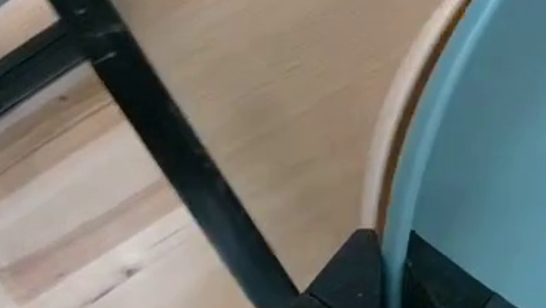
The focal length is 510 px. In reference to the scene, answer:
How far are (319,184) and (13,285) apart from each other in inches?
9.90

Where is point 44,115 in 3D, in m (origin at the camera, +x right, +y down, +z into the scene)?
(-0.127, -0.021, 0.305)

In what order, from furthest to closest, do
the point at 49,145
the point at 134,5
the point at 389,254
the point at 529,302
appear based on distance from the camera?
the point at 49,145, the point at 134,5, the point at 529,302, the point at 389,254

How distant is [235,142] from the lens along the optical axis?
0.495 feet

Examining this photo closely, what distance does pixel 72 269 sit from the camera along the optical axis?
0.321m

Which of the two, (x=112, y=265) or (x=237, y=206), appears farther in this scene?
(x=112, y=265)

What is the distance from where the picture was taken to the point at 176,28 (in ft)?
0.478

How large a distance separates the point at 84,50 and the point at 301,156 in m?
0.064

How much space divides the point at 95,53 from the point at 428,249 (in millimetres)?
84

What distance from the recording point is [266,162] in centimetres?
15.2

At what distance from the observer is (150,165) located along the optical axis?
1.007 ft

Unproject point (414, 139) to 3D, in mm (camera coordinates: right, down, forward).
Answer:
(25, -3, 87)

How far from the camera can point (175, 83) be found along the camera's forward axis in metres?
0.149

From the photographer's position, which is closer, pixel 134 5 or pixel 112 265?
pixel 134 5

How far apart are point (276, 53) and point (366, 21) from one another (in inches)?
1.08

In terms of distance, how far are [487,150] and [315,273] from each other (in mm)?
71

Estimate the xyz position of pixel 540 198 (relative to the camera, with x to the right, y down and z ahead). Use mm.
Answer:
(66, 11, 117)

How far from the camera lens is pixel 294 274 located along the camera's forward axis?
156mm

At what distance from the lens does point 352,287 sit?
75 mm

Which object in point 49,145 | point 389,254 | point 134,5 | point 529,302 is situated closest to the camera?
point 389,254

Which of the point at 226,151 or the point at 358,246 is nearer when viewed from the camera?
the point at 358,246

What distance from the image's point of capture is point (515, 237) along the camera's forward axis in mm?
116

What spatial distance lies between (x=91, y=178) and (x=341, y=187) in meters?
0.202
